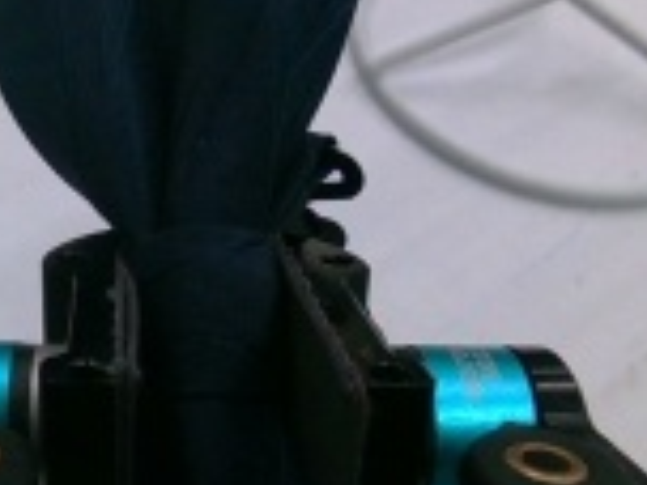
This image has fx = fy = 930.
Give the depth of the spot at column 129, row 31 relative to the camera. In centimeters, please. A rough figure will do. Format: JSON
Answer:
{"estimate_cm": 9}
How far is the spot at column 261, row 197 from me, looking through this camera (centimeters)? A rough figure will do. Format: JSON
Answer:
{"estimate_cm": 9}
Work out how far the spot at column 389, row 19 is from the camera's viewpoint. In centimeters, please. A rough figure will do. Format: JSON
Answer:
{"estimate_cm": 35}
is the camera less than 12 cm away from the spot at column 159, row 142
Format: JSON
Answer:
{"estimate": true}
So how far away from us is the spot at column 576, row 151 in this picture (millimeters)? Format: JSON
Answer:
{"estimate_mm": 325}
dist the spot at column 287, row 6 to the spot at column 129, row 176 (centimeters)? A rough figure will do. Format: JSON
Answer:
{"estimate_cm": 2}
